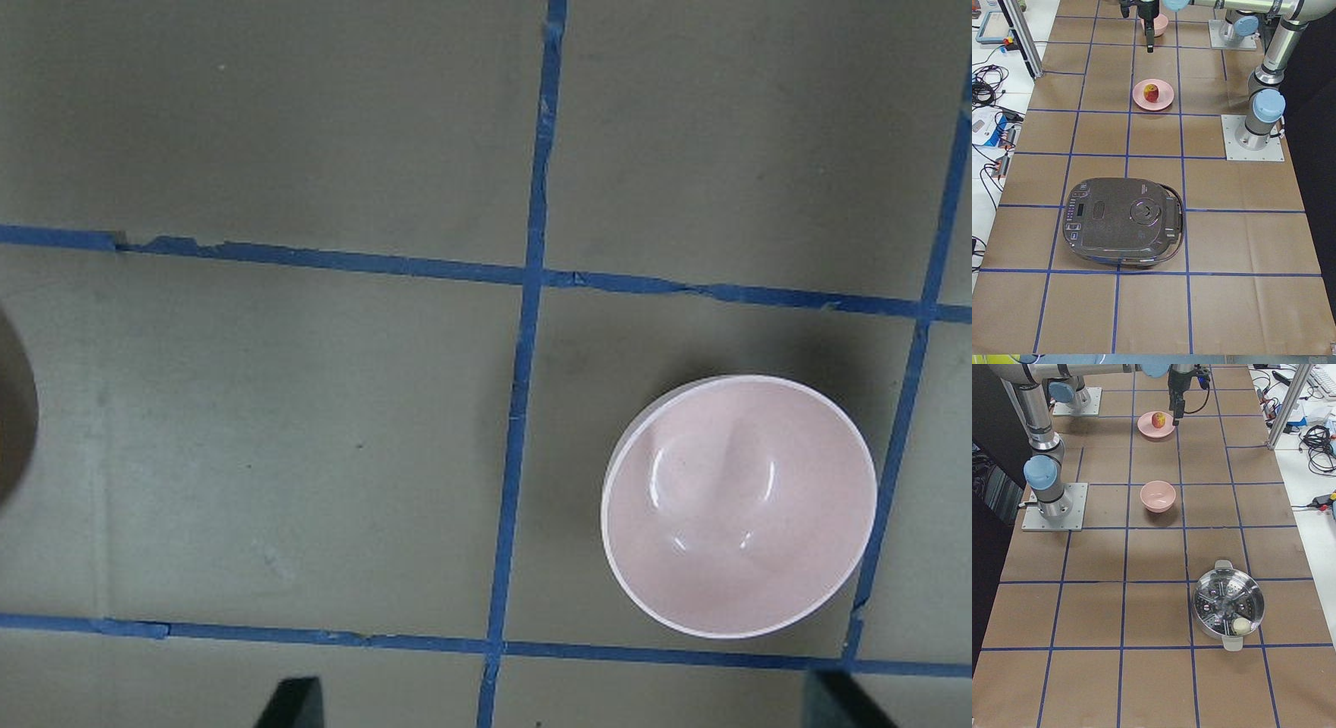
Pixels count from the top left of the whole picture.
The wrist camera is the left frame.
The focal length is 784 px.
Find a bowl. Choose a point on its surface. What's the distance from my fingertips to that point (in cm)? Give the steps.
Where the fingertips would meet: pixel (558, 696), depth ≈ 16.0 cm
Bowl: pixel (738, 502), depth ≈ 48.5 cm
Ahead = object depth - fingertip depth = 48.5 - 16.0 = 32.5 cm
Right of the fingertips ≈ 13.3 cm
Down from the fingertips ≈ 0.3 cm
Total distance = √(ahead² + right² + down²) = √(32.5² + 13.3² + 0.3²) = 35.1 cm
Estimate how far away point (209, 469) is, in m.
0.467
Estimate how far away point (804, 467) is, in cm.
46.2
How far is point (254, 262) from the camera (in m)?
0.439
